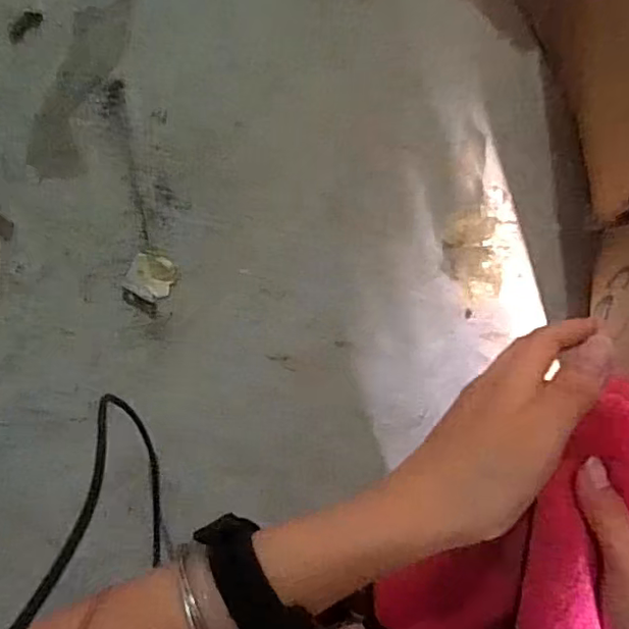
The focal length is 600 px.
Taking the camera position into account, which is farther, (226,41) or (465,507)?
(226,41)

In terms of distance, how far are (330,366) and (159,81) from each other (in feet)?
0.950

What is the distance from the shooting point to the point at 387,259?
511 mm

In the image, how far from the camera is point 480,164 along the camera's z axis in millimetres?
516

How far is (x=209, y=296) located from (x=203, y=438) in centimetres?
12.0

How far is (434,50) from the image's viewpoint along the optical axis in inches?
20.80

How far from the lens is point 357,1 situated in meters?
0.532

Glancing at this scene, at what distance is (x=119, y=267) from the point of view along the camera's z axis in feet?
1.642

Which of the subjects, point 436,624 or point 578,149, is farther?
point 578,149

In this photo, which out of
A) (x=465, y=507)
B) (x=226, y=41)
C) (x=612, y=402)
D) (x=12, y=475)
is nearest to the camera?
(x=465, y=507)

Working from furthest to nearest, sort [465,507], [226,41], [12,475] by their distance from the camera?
[226,41]
[12,475]
[465,507]

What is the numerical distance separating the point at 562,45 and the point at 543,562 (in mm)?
381

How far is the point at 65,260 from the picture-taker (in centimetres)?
50.1

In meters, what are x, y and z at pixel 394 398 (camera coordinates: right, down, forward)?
(0.059, 0.067, 0.489)

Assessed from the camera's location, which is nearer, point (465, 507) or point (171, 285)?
point (465, 507)

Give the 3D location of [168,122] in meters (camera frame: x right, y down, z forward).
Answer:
(-0.130, -0.168, 0.514)

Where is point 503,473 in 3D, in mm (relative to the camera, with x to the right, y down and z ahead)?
(75, 66, 260)

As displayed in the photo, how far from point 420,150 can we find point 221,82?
181mm

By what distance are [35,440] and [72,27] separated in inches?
14.52

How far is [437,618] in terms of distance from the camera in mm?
355

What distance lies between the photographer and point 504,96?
1.696 ft

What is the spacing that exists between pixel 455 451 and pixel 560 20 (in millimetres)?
381

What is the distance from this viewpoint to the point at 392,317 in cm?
50.3
